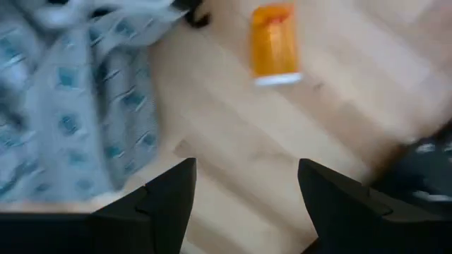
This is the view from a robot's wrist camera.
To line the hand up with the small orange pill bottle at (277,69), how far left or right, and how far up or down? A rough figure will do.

Jog 3 centimeters to the right and 3 centimeters up.

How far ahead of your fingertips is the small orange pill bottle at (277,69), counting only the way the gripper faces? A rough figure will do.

11 centimeters.

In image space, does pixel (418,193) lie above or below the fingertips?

In the picture, pixel (418,193) is below the fingertips.

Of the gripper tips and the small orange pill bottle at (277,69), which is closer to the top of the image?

The small orange pill bottle at (277,69) is nearer the top of the image than the gripper tips.

